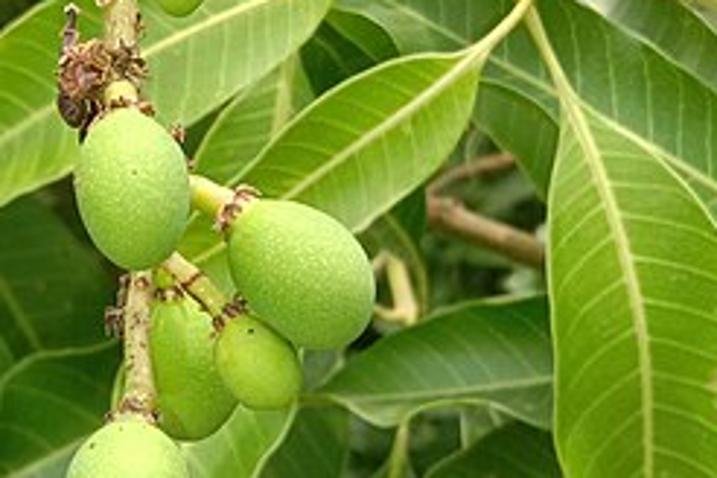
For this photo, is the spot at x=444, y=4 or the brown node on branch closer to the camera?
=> brown node on branch
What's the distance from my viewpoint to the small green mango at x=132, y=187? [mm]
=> 555
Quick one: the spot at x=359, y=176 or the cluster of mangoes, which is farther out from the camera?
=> spot at x=359, y=176
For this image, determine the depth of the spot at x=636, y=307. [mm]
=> 825
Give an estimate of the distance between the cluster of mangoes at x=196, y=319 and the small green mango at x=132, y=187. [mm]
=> 63
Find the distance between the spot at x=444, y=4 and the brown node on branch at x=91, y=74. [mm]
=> 349
